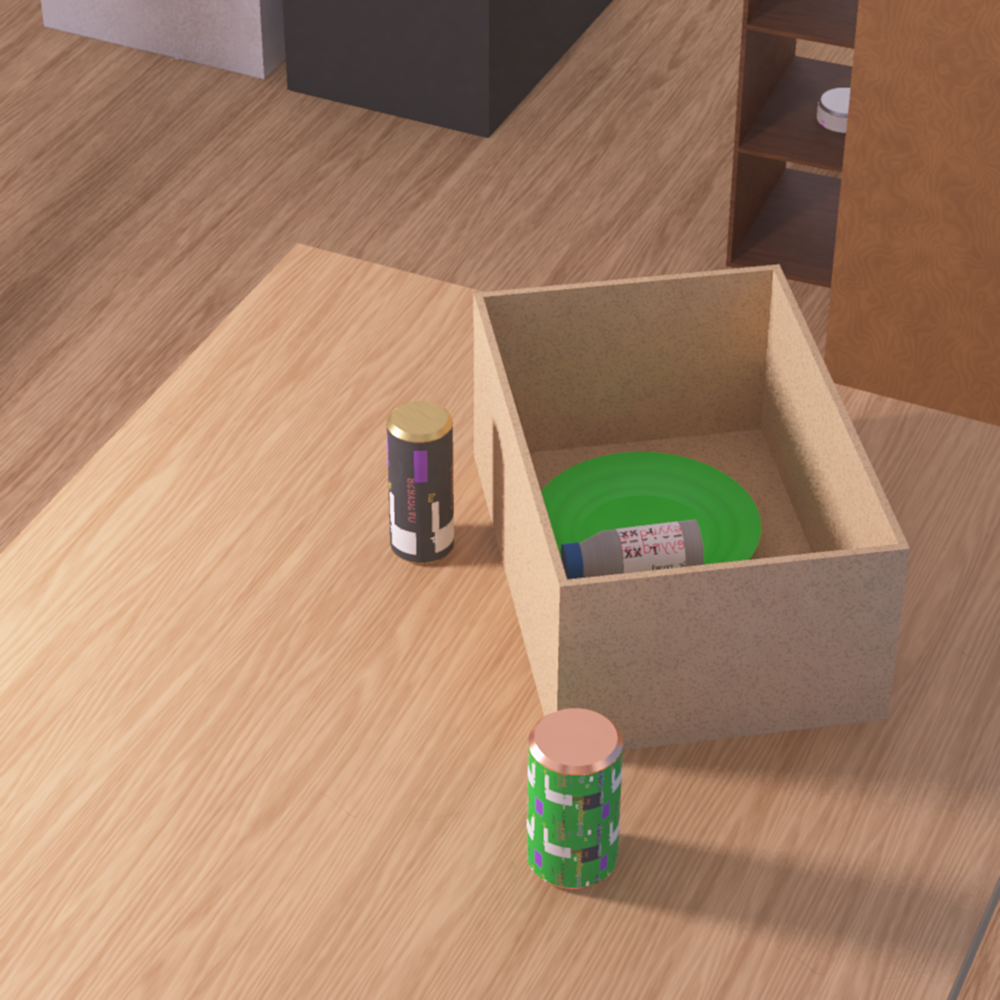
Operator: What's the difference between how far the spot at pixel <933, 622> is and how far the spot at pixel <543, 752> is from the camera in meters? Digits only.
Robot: 0.29
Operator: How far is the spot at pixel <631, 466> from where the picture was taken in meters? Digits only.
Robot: 2.26
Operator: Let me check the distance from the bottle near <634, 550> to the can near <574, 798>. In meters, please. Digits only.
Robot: 0.33
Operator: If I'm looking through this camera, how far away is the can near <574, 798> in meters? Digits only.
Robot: 1.84
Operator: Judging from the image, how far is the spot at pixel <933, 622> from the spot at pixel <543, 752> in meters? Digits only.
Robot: 0.44
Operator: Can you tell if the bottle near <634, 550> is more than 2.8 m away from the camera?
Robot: no
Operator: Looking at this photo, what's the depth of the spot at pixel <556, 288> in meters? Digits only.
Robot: 2.20
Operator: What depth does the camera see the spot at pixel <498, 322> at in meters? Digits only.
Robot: 2.21
